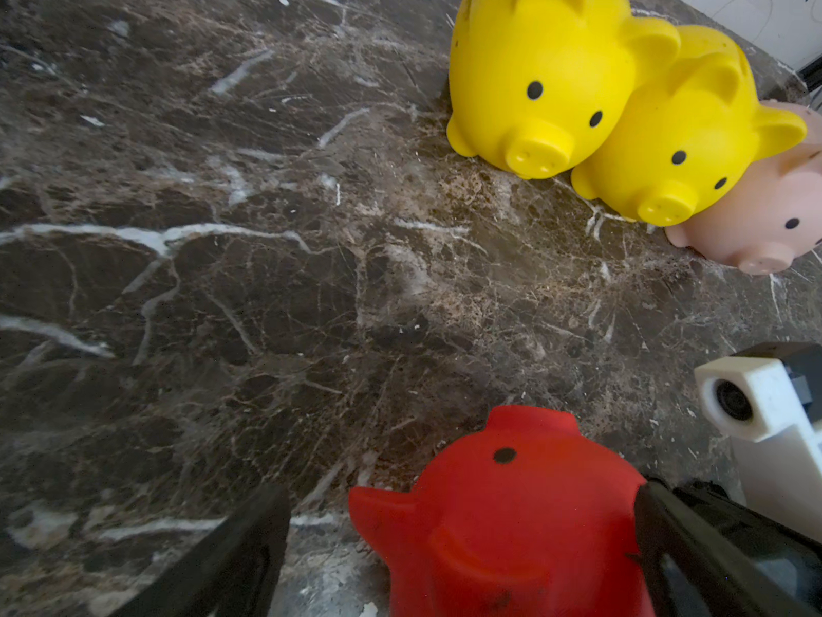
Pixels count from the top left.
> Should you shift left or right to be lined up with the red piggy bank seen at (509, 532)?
right
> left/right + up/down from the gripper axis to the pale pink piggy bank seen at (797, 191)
21.9 cm right; 5.0 cm up
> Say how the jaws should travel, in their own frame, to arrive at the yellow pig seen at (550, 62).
4.2 cm right; 11.0 cm up; 12.6 cm forward
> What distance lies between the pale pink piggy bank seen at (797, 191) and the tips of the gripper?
~28.1 cm
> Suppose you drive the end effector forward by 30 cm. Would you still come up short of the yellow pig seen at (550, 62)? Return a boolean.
false
